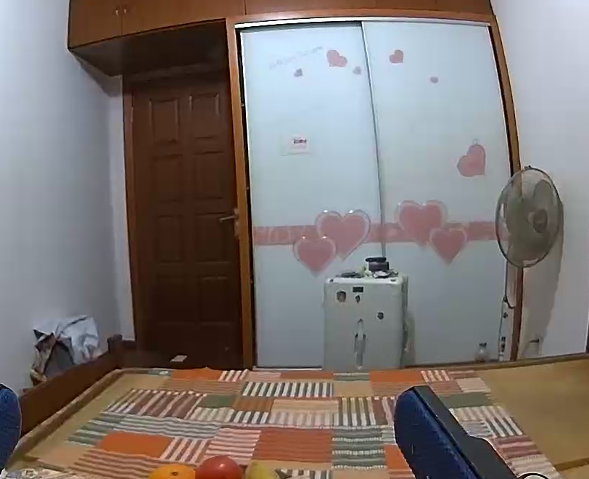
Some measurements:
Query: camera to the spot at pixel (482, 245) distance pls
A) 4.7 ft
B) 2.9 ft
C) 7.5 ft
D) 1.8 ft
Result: C
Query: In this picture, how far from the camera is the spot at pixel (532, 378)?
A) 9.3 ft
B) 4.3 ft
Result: B
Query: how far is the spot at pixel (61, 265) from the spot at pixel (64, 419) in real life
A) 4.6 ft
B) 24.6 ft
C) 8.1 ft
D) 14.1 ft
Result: A
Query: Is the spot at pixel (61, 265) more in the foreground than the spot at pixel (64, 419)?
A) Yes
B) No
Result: B
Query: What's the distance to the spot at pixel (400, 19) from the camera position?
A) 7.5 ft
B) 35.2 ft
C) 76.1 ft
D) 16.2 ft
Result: A
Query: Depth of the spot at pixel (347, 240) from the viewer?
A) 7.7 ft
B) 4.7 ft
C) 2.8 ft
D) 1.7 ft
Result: A
